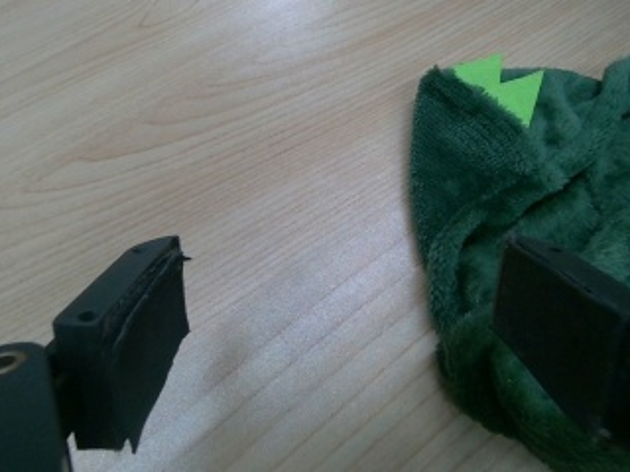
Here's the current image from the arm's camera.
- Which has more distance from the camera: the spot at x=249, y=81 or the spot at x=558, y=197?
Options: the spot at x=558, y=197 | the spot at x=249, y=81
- the spot at x=249, y=81
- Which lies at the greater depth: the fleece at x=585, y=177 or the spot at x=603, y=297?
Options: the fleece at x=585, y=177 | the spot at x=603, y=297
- the fleece at x=585, y=177
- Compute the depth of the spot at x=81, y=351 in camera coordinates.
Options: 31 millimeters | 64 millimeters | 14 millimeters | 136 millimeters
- 64 millimeters
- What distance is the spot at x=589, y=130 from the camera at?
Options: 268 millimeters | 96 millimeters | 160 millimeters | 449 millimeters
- 160 millimeters
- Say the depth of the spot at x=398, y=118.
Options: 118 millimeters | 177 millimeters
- 177 millimeters
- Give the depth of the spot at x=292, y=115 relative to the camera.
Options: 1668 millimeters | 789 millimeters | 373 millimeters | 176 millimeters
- 176 millimeters
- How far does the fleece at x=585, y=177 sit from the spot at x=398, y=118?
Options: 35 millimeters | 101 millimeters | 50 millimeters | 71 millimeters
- 71 millimeters
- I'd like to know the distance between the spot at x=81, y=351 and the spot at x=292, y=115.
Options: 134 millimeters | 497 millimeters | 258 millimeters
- 134 millimeters
